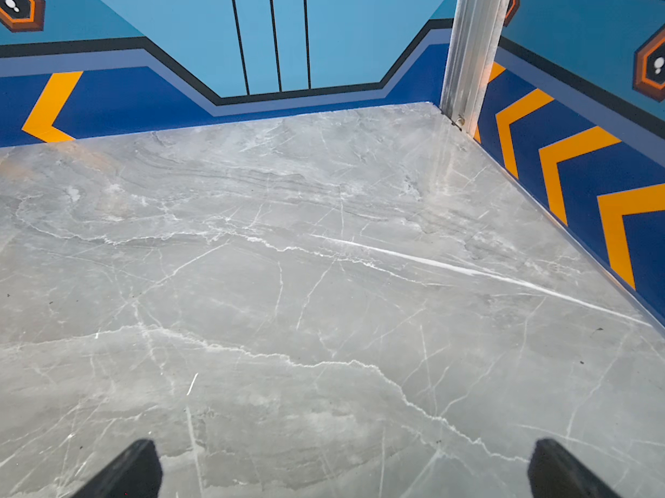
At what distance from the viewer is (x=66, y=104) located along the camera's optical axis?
1.295ft

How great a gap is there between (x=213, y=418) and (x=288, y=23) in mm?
372

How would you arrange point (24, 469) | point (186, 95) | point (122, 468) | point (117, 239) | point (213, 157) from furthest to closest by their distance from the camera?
point (186, 95) > point (213, 157) > point (117, 239) > point (24, 469) > point (122, 468)

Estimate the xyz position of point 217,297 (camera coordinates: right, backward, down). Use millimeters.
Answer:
(-75, -243, 29)

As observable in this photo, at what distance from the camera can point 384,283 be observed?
0.814ft

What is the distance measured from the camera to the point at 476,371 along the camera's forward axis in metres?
0.202

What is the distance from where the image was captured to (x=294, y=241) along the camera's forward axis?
27.8cm

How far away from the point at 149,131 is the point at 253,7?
0.571ft

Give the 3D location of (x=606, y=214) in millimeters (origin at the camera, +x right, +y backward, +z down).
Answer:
(244, -311, -29)

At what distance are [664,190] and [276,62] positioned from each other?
0.384 metres

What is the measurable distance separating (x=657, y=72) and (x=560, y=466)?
0.311 meters

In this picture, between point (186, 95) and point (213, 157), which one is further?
point (186, 95)

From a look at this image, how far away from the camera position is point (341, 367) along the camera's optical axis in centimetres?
20.6

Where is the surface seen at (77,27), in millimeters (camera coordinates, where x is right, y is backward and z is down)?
(-240, -357, -197)

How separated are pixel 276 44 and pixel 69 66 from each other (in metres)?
0.206

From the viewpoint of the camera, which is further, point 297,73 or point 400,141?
point 297,73

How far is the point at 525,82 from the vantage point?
0.382 metres

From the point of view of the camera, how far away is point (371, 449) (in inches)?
6.92

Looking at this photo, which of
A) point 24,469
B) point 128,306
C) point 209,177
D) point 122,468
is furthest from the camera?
point 209,177

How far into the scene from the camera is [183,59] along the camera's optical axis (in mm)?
395

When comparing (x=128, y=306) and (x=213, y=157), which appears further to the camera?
(x=213, y=157)

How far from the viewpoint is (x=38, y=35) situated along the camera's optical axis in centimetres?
35.4

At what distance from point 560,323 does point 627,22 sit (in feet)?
0.764
